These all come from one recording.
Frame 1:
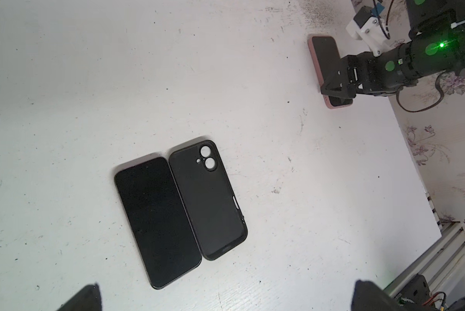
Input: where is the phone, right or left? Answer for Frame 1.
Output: left
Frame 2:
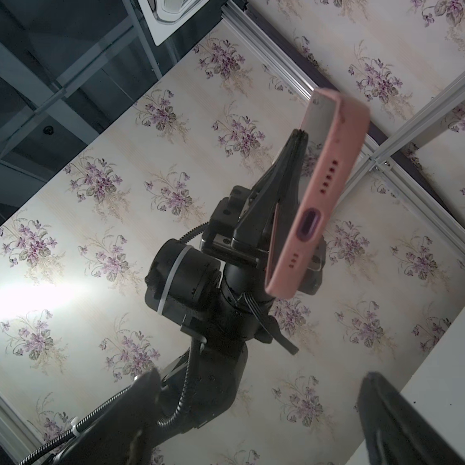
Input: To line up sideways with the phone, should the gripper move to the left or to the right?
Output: right
